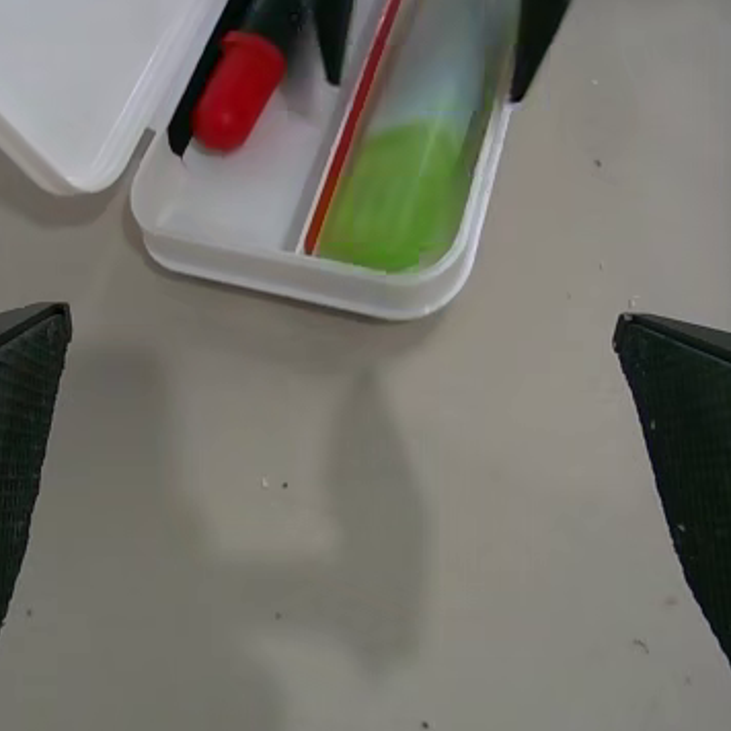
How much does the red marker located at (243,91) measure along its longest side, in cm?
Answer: I make the red marker located at (243,91) about 3.5 centimeters.
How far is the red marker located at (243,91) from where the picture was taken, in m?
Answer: Approximately 0.228 meters.
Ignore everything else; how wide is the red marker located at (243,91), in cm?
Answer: Looks like 1.7 centimeters.
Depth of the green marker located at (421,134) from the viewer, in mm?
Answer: Approximately 210 millimeters.
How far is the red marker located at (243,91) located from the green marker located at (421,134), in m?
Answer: About 0.053 meters.
